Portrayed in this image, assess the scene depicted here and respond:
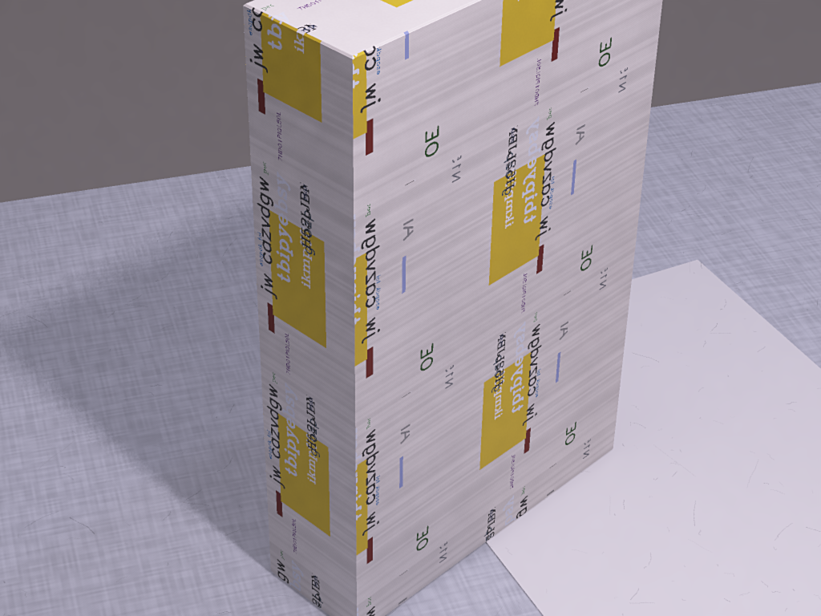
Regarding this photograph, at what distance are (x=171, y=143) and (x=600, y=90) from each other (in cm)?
214.4

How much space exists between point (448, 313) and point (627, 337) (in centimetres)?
26.9

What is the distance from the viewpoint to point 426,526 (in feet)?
2.56

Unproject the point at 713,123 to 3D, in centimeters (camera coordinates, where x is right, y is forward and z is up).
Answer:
(20.8, 116.3, 12.7)

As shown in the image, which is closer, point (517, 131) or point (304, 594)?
point (517, 131)

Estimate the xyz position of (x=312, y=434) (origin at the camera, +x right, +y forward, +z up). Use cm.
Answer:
(-4.2, 73.0, -5.4)

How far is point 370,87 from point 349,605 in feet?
0.86

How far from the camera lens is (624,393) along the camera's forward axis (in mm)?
923

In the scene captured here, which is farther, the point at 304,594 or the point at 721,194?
the point at 721,194

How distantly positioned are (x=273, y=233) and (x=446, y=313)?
0.272 feet

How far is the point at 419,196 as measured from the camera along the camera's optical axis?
66.7 cm

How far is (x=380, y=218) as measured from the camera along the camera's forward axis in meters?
0.65

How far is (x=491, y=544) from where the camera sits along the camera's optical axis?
82.7cm

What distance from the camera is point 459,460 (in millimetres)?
776

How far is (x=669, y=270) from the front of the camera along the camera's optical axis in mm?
1018

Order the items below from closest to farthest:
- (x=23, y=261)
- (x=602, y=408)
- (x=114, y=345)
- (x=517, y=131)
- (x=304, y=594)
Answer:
(x=517, y=131), (x=304, y=594), (x=602, y=408), (x=114, y=345), (x=23, y=261)

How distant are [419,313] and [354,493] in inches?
3.36

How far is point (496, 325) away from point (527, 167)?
0.08 metres

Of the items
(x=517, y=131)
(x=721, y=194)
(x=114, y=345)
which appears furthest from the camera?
(x=721, y=194)

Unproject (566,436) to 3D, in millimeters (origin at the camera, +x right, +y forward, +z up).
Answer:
(77, 841, -64)

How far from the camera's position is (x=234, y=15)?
10.474 ft

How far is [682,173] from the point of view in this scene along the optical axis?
43.69 inches

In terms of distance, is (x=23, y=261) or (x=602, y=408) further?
(x=23, y=261)
